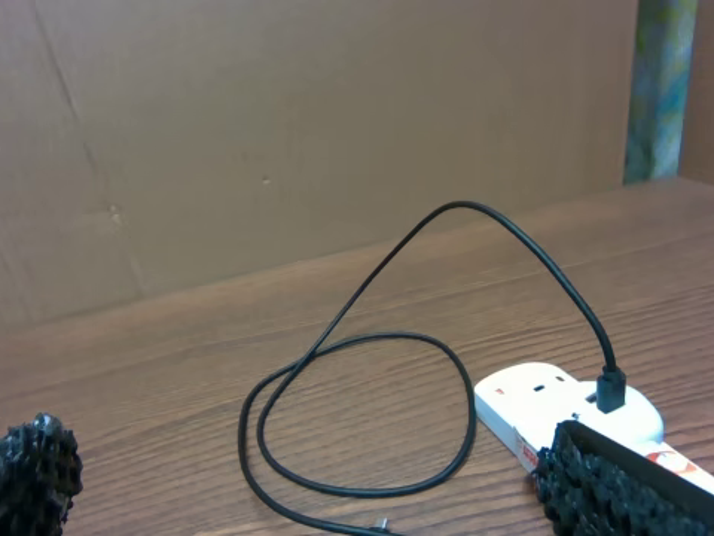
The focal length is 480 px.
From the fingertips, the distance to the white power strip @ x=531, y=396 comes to 0.261 meters.
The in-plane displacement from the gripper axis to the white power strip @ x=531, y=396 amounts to 0.138 meters right and 0.135 meters down.
